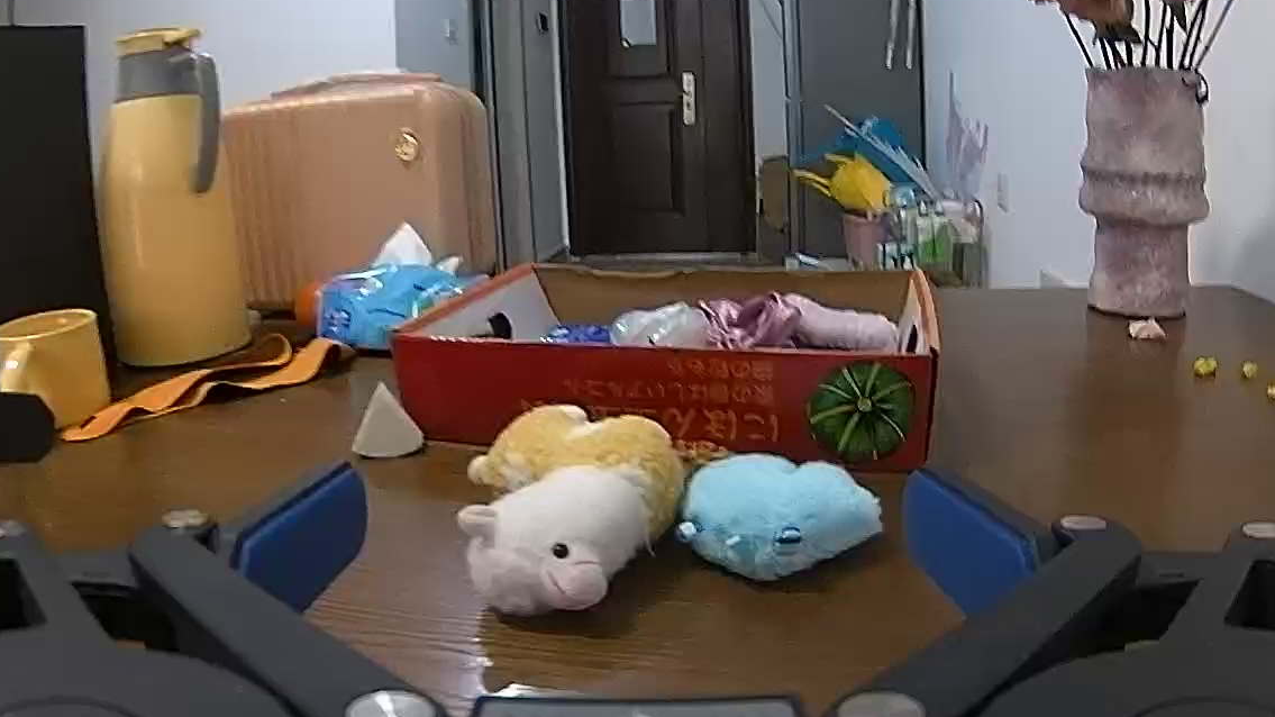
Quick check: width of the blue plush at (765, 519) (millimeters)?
85mm
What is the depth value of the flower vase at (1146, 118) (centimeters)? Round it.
65cm
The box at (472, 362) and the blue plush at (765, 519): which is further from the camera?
the box
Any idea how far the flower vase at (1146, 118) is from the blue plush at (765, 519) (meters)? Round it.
0.57m
